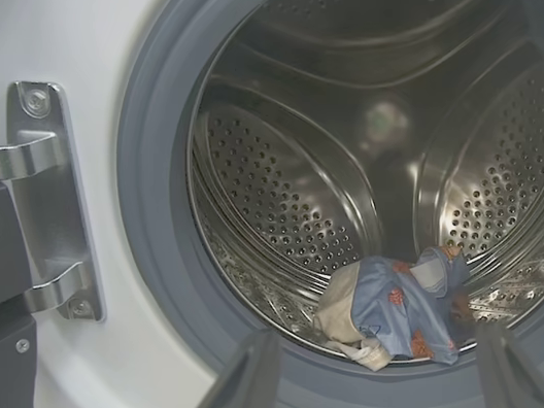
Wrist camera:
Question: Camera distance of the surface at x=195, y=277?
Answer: 32.4 cm

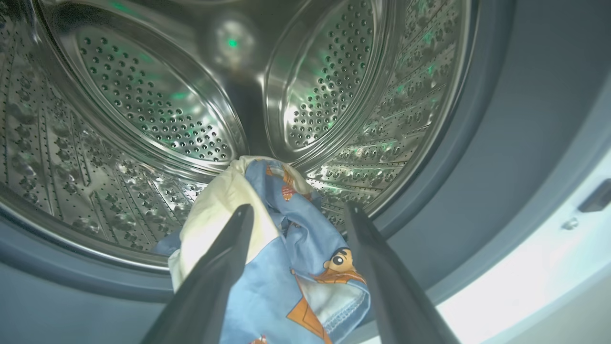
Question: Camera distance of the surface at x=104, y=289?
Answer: 16.0 cm

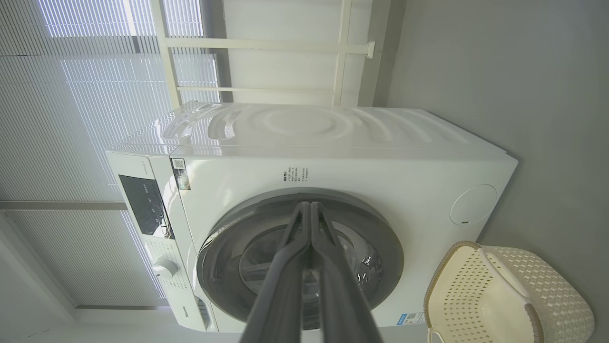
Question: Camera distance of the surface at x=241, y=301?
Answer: 58.0 cm

